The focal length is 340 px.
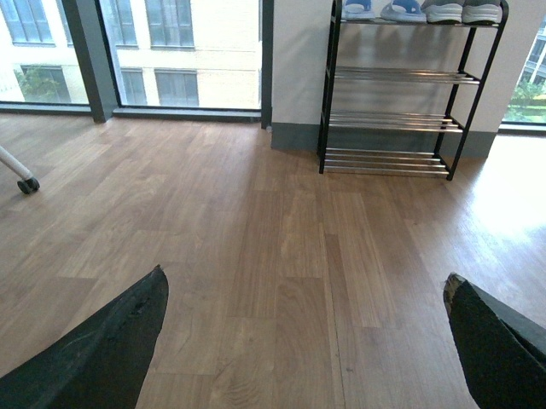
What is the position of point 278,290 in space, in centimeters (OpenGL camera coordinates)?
(1.3, -18.1, -75.5)

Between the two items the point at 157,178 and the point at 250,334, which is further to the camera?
the point at 157,178

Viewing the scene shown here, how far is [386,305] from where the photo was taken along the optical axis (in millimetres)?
724

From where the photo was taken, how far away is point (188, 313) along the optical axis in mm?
698

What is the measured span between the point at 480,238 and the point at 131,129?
1559 millimetres

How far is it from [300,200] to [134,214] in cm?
51.1

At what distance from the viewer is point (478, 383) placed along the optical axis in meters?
0.08

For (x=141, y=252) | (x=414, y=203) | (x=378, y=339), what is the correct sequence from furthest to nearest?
(x=414, y=203), (x=141, y=252), (x=378, y=339)

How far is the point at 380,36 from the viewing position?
1225 millimetres

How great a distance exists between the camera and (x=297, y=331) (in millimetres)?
670

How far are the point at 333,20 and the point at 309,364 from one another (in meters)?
1.06

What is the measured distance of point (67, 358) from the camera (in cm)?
6.3

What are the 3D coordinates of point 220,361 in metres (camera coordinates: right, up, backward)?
(-0.094, -0.274, -0.608)

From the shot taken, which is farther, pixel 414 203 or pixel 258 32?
pixel 258 32

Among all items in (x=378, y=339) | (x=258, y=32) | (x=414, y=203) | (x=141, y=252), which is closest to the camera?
(x=378, y=339)

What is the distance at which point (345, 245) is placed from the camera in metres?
0.89

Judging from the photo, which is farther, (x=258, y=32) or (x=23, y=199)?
(x=258, y=32)

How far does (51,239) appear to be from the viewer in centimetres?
91.0

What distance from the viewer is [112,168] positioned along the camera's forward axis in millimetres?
1295

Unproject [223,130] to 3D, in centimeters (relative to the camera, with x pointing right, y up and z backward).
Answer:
(-24.3, 38.4, -166.6)

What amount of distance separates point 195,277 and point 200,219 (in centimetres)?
24.6

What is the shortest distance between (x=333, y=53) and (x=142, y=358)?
1188mm

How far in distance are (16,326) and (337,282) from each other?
0.67 meters
